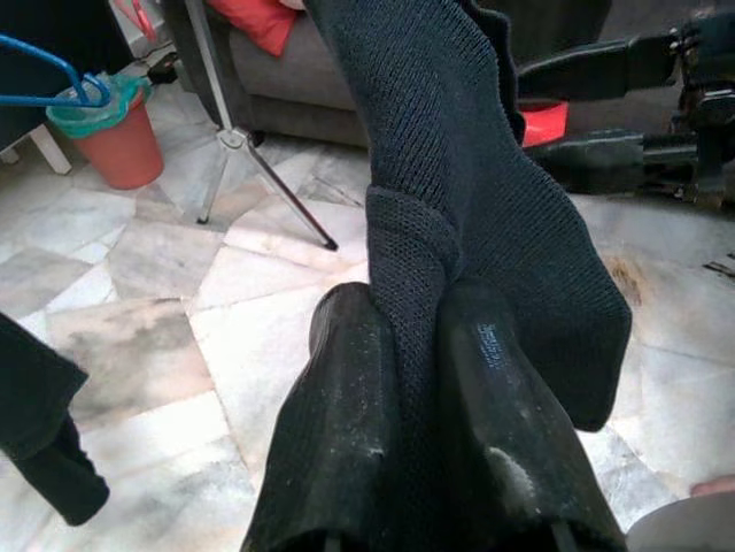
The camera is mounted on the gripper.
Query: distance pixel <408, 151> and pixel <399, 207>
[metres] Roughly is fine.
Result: around 0.01 metres
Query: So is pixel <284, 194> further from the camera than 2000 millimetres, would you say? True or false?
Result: false
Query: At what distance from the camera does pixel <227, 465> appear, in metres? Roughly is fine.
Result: around 0.88 metres
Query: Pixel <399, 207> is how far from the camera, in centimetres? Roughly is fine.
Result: around 8 centimetres
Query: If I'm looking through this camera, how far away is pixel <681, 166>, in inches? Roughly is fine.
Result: around 7 inches
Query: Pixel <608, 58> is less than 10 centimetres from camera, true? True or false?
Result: false
